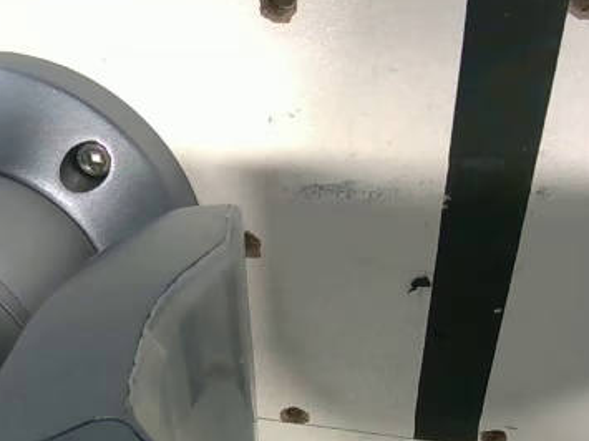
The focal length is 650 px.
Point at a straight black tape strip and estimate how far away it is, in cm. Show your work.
Location: (500, 171)
Edges: (446, 180), (528, 197)
Size in the image = √((528 − 446)² + (197 − 180)²) = 84 px
Real size ≈ 2.0 cm
Distance from the camera = focal length × real size / size in the image = 650 × 2.0 / 84 = 15.5 cm
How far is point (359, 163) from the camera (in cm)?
16.4
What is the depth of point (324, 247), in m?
0.181
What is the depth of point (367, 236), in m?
0.175
